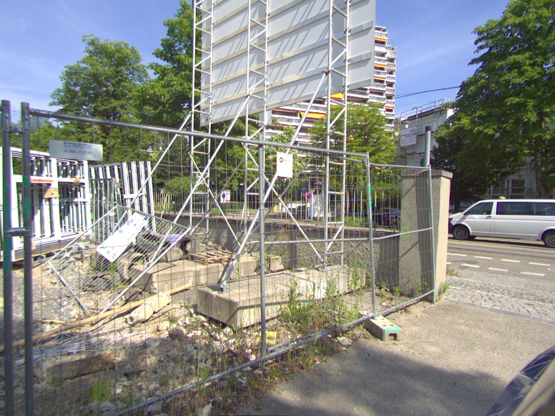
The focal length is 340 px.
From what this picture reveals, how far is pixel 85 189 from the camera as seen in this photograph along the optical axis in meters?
9.22

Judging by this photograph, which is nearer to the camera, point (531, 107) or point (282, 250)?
point (282, 250)

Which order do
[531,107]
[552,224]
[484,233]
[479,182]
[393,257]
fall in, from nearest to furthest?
[393,257] → [552,224] → [484,233] → [531,107] → [479,182]

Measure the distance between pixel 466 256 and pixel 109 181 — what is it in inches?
452

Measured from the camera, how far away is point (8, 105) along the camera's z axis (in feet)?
5.85

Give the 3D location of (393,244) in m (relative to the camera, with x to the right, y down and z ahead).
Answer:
(1.92, 0.59, 5.92)

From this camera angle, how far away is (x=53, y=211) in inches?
313

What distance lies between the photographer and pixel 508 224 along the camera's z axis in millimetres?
15967

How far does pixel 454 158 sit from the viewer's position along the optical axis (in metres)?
27.7

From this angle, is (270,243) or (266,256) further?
(270,243)

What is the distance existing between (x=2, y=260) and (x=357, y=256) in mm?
7162

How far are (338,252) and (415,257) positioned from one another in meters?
1.29

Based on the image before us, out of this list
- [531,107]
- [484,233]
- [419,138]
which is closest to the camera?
[484,233]

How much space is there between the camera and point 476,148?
2324 cm

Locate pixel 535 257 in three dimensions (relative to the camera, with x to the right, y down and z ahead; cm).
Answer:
(835, 153, 1189)

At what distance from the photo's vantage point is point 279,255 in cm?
733

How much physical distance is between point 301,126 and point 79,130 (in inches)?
900

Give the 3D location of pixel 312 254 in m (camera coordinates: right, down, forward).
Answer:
(0.69, 0.91, 7.01)

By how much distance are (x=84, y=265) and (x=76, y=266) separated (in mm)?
399

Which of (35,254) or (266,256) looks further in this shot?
(35,254)

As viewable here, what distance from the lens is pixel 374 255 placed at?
6.14 meters

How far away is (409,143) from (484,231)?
1053 inches

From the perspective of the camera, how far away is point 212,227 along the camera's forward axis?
9306 millimetres
